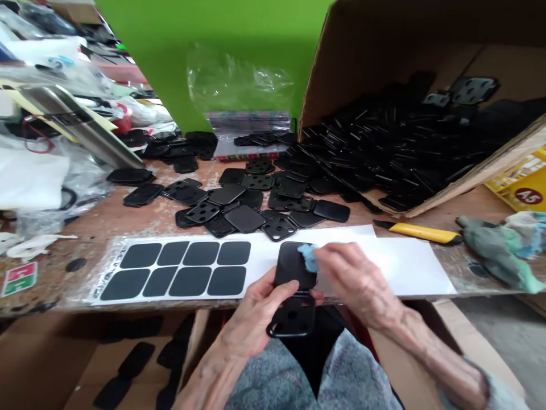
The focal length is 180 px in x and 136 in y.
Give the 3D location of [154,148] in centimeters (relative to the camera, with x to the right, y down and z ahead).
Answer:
(-35.4, -23.1, 61.2)

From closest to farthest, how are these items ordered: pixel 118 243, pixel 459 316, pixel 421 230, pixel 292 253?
1. pixel 292 253
2. pixel 421 230
3. pixel 118 243
4. pixel 459 316

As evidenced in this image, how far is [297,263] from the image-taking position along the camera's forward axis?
25.2cm

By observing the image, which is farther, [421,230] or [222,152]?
[222,152]

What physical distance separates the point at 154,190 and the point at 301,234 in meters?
0.38

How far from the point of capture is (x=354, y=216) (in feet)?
1.25

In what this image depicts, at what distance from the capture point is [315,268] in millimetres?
248

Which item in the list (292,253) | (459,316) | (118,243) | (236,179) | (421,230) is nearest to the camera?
(292,253)

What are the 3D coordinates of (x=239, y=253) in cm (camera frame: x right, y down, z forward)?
(-5.8, 11.7, 33.9)

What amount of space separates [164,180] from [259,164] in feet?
0.83

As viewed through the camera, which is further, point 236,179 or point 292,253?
point 236,179

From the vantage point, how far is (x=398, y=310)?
0.18m

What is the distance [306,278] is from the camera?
24.5cm

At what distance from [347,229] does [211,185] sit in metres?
0.36

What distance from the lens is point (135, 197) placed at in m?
0.47

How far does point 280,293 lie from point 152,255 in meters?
0.27

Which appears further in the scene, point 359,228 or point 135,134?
point 135,134

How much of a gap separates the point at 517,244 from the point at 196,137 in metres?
0.87

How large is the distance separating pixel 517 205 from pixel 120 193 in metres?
0.98

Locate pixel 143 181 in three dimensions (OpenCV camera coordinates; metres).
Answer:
(-0.327, -0.080, 0.519)

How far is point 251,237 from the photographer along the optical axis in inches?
14.12

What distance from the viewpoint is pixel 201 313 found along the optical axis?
1.371 feet

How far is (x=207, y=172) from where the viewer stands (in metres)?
0.53
